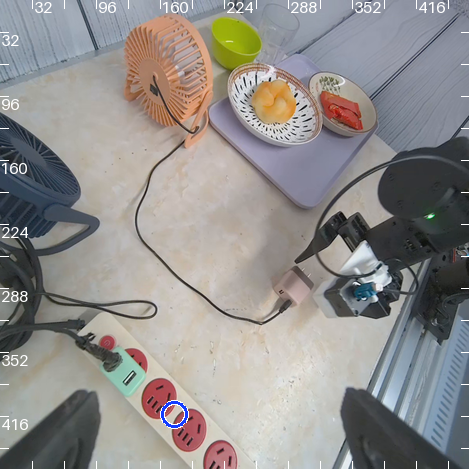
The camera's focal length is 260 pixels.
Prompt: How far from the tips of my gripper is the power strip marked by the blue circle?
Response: 8.8 inches

